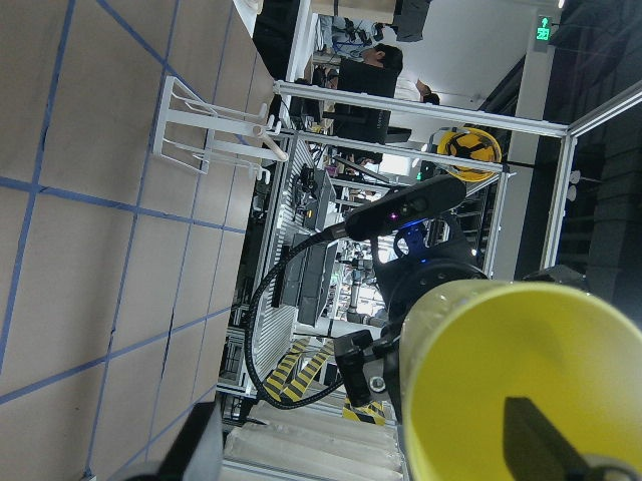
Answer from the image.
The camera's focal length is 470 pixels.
Question: closer one? point (375,245) / point (506,297)
Answer: point (506,297)

Question: How distant is point (375,245) from point (164,380)? Use centimeters. Leave out the unit.
Answer: 81.7

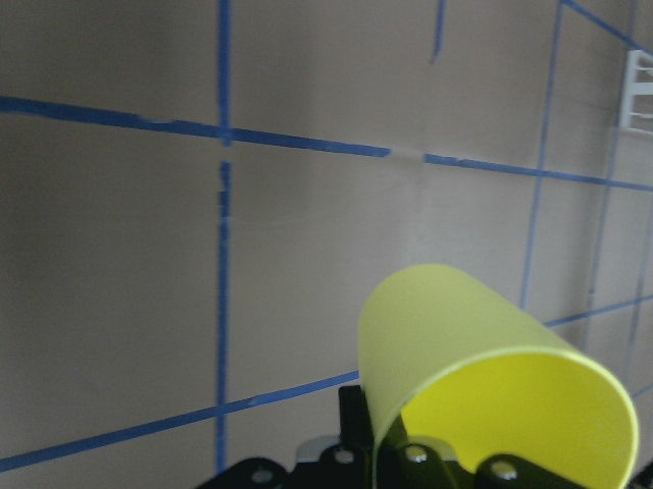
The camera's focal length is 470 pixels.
Question: closer one? point (420,255) / point (237,368)
Answer: point (237,368)

Question: How distant is point (565,273) from point (420,255)? Use centimeters. Leave out the unit.
Answer: 37.2

